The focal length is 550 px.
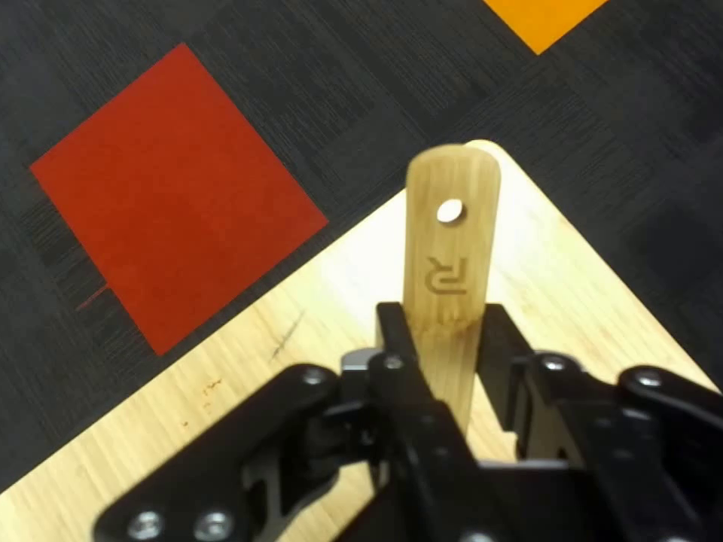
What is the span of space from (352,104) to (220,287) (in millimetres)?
541

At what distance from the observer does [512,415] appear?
0.140 m

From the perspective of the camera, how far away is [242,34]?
1.399 metres

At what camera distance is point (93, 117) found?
1.406 meters

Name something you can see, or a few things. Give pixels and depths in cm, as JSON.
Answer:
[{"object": "spatula handle", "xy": [449, 245], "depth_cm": 15.6}]

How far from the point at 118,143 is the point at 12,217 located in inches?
13.19

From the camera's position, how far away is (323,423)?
0.377 ft

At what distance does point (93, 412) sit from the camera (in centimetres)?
128.3

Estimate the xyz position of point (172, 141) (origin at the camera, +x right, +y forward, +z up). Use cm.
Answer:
(-47.3, 137.1, 32.5)

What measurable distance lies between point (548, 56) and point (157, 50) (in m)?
0.972

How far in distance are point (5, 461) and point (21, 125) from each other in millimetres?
850

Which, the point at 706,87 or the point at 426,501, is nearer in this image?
the point at 426,501

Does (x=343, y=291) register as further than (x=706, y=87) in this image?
No

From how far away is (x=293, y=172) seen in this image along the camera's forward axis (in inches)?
52.09

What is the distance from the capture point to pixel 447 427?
97 millimetres

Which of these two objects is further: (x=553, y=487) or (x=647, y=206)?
(x=647, y=206)

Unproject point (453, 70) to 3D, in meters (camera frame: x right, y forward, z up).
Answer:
(0.216, 1.319, 0.476)

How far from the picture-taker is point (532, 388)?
4.91 inches
